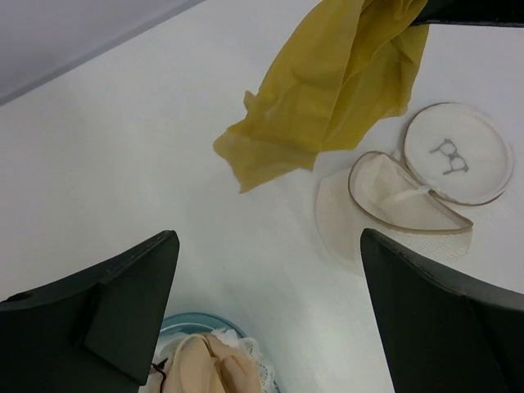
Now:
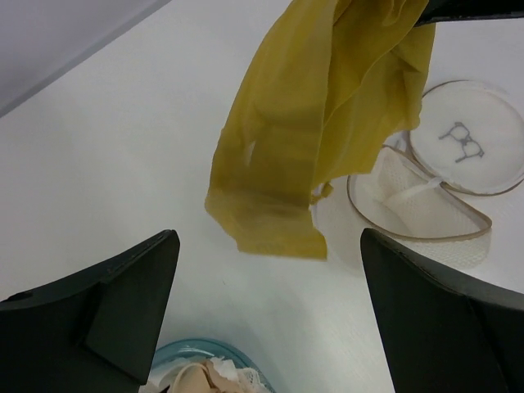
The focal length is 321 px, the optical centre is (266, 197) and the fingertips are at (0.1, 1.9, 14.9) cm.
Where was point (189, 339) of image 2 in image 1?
[189, 313]
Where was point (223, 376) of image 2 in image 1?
[226, 343]
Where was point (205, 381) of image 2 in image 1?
[205, 351]
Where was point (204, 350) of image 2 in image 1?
[203, 323]
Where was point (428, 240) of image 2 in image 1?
[413, 230]
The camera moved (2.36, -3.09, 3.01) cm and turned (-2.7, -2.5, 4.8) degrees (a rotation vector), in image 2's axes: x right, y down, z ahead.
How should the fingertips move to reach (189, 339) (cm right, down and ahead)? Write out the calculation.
In image 1: (189, 313)
Lens distortion: small
Without the rotation = (189, 313) rotated by (2.7, 2.5, -4.8) degrees = (214, 301)
Shift in y = 301 - 339 = -38 px
Pixels from centre = 301 - 197 = 104 px
Depth = (focal length * move down - pixels from centre * move ahead) / shift = (321 * (-3.09) - 104 * 3.01) / (-38) = (-991.89 - 313.04) / (-38) = -1304.93 / (-38) = 34.3 cm
Right of the camera ≈ -8.2 cm
Down from the camera ≈ 15.3 cm
Offset = (right, down, depth) - fingertips = (-8.2, 15.3, 34.3) - (0.1, 1.9, 14.9) = (-8.3, 13.4, 19.4) cm
If I closed now, would that point be between the fingertips? no
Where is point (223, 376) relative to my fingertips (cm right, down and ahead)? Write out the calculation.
In image 1: (226, 343)
Lens distortion: small
Without the rotation = (226, 343) rotated by (2.7, 2.5, -4.8) degrees = (252, 327)
Shift in y = 327 - 376 = -49 px
Pixels from centre = 327 - 197 = 130 px
Depth = (focal length * move down - pixels from centre * move ahead) / shift = (321 * (-3.09) - 130 * 3.01) / (-49) = (-991.89 - 391.3) / (-49) = -1383.19 / (-49) = 28.2 cm
Right of the camera ≈ -3.8 cm
Down from the camera ≈ 15.9 cm
Offset = (right, down, depth) - fingertips = (-3.8, 15.9, 28.2) - (0.1, 1.9, 14.9) = (-3.9, 14.0, 13.3) cm
If I closed now, would that point be between the fingertips? no
